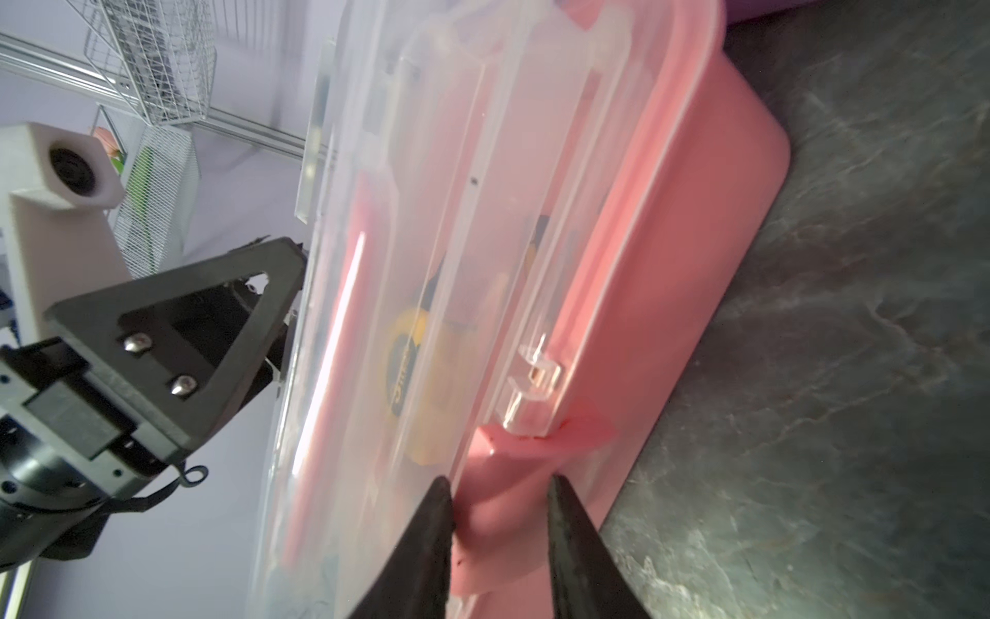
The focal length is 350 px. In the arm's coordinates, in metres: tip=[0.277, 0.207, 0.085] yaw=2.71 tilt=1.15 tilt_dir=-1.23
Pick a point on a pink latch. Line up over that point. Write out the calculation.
Pink latch: pixel (504, 504)
Where the gripper would land: (663, 472)
Error right in the picture ≈ 0.010 m, after correcting for the viewing angle (in raw pixels, the point is left of the landing spot)
Error up in the picture ≈ 0.002 m
Picture right, in the arm's axes = (cos(yaw), sin(yaw)) = (cos(2.71), sin(2.71)) = (-0.908, 0.418)
Picture up, in the arm's axes = (-sin(yaw), cos(yaw)) = (-0.418, -0.908)
Move = error right × picture right + error up × picture up = 0.010 × (-0.908, 0.418) + 0.002 × (-0.418, -0.908) = (-0.010, 0.002) m
New position = tip + move = (0.277, 0.207) + (-0.010, 0.002) = (0.267, 0.209) m
Distance to move = √((-0.010)² + 0.002²) = 0.010 m
Lined up before the move (within 0.02 m)? 0.010 < 0.02, so yes
